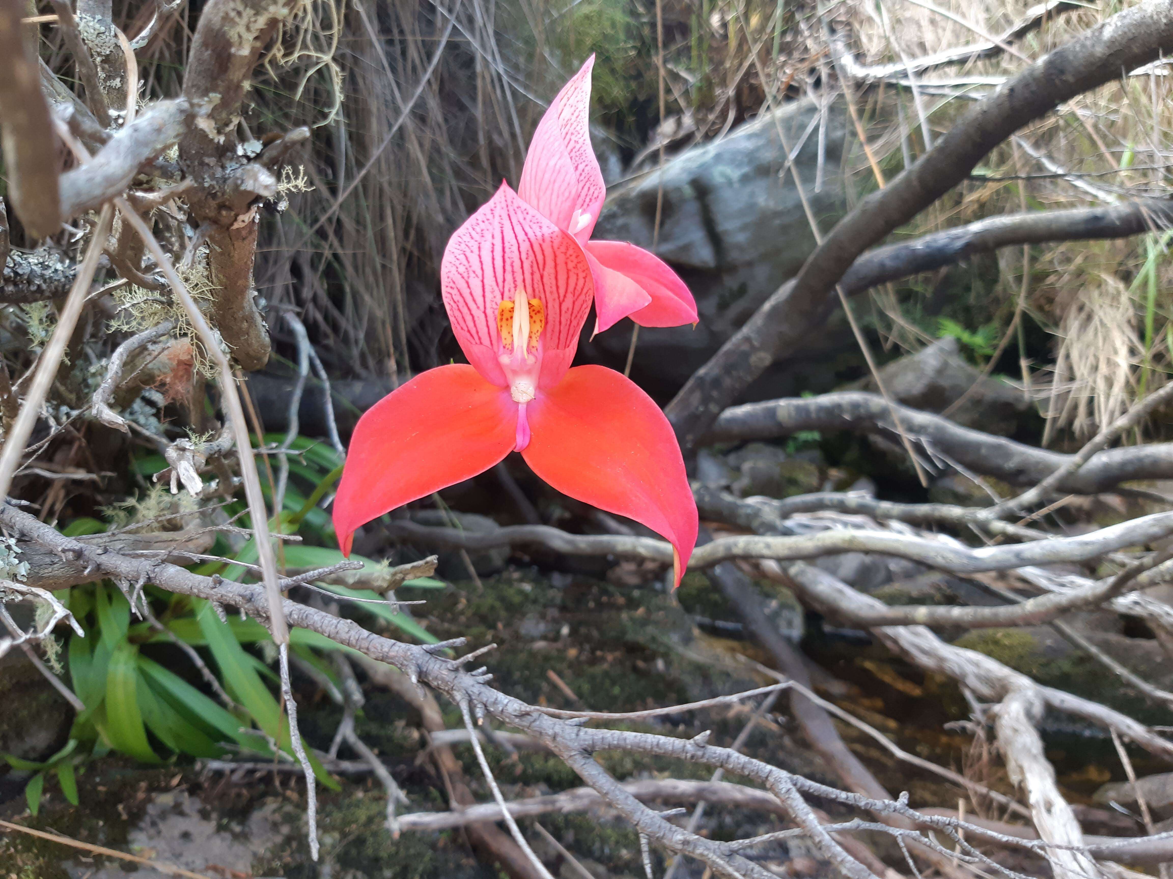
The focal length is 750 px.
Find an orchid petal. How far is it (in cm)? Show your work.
Pixel: (614, 452)
Edges: (550, 389), (696, 542)
Apparent size = sqrt((696 - 550)**2 + (542 - 389)**2) = 211 px
Actual size ~ 5.2 cm
Distance from the camera = focal length * actual size / apparent size = 750 * 5.2 / 211 = 18.5 cm
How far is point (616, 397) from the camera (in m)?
0.188
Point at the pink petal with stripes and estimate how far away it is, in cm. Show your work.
Pixel: (508, 271)
Edges: (492, 198), (543, 386)
Apparent size = sqrt((543 - 492)**2 + (386 - 198)**2) = 195 px
Actual size ~ 4.9 cm
Distance from the camera = focal length * actual size / apparent size = 750 * 4.9 / 195 = 18.8 cm
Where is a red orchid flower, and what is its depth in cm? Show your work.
Pixel: (517, 392)
Edges: (440, 279), (686, 560)
Apparent size = sqrt((686 - 440)**2 + (560 - 279)**2) = 373 px
Actual size ~ 9.2 cm
Distance from the camera = focal length * actual size / apparent size = 750 * 9.2 / 373 = 18.5 cm
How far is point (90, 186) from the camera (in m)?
0.117
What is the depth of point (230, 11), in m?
0.153
